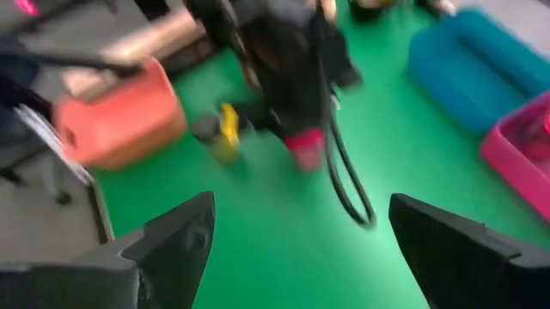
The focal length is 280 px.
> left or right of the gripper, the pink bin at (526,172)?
The pink bin at (526,172) is positioned to the gripper's right.
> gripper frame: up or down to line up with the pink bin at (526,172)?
In the end effector's frame, pointing straight at the pink bin at (526,172) requires the gripper to move down.
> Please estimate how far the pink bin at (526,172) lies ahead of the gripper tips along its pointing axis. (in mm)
In the gripper's forward direction, the gap from the tips to the pink bin at (526,172) measures 249 millimeters.
